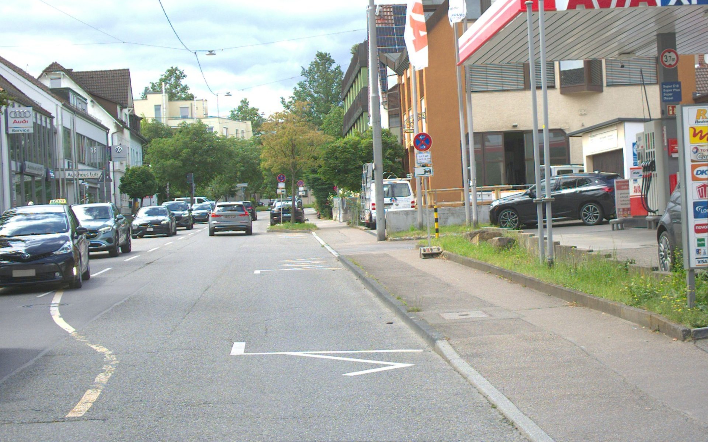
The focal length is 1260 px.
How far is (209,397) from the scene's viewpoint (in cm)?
997

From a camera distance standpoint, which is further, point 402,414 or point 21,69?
point 21,69

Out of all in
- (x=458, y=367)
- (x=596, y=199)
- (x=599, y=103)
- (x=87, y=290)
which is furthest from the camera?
(x=599, y=103)

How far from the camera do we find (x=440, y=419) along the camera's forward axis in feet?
29.2

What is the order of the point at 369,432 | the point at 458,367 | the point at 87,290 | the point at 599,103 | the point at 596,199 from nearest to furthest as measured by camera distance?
1. the point at 369,432
2. the point at 458,367
3. the point at 87,290
4. the point at 596,199
5. the point at 599,103

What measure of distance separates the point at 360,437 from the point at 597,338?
4455 mm

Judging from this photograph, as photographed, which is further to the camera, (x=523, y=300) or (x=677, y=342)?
(x=523, y=300)

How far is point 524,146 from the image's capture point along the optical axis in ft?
199

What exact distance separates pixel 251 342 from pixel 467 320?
2.55 m

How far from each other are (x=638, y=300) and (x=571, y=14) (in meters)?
9.54

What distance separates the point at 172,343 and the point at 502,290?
19.8 feet

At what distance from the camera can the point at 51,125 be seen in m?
67.8

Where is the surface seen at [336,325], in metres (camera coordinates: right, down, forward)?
(-0.19, 1.34, 15.64)

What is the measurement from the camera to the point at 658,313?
12512 millimetres

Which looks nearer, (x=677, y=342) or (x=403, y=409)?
(x=403, y=409)

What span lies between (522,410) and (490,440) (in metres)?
0.99

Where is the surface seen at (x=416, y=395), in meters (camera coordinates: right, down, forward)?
(0.51, 1.40, 9.99)

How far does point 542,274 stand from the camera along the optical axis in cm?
1831

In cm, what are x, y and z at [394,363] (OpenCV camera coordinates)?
(40, 138, 1188)

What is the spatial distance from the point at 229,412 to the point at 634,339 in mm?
4491

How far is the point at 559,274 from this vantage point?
18.1 meters

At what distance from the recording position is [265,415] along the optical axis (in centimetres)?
916

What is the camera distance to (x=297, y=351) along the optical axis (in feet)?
42.2
